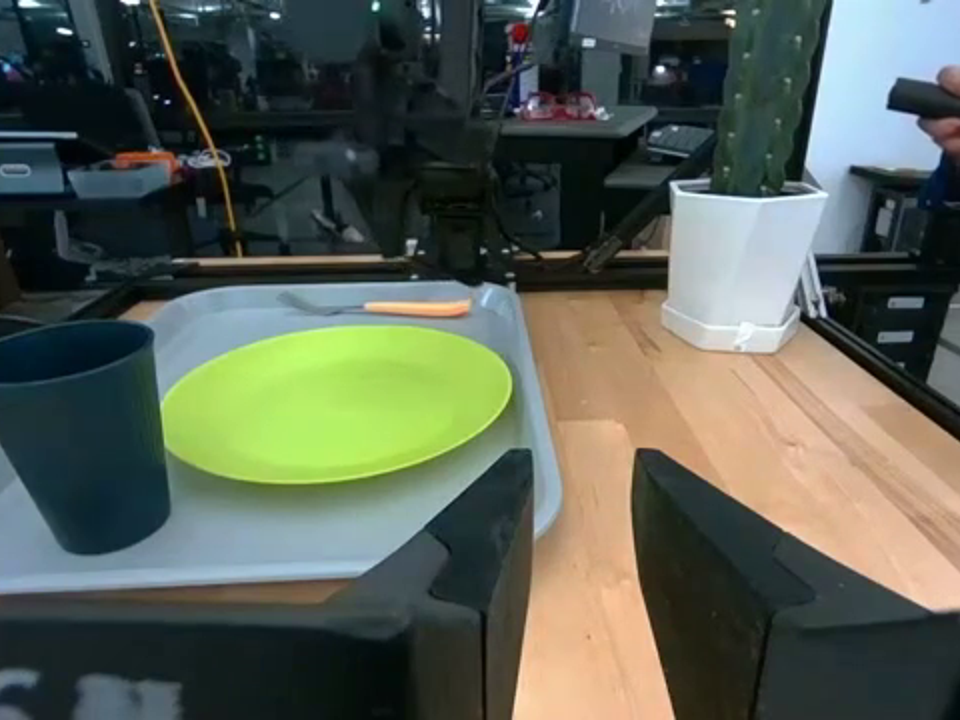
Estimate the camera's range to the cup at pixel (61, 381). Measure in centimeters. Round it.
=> Its depth is about 28 centimeters.
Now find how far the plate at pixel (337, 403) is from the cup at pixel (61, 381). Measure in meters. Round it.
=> Somewhere around 0.21 meters.
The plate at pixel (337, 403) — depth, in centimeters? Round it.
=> I'd estimate 49 centimeters.
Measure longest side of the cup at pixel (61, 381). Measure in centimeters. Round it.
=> Maybe 12 centimeters.
